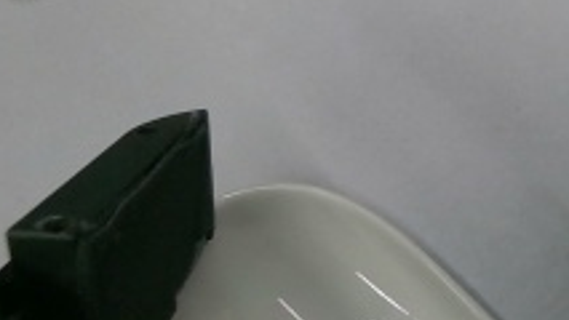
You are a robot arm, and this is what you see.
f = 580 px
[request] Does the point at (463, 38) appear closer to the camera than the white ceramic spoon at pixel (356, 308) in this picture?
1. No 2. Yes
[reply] 1.
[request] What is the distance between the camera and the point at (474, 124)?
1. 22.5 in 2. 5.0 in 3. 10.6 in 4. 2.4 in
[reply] 2.
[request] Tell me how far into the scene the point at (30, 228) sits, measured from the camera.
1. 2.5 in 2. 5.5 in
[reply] 1.
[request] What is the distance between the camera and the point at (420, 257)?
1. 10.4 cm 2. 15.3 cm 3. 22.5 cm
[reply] 1.
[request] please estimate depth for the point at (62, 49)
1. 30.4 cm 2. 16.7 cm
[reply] 2.
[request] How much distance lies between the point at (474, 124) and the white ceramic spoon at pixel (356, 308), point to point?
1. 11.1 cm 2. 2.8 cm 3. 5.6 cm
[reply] 3.
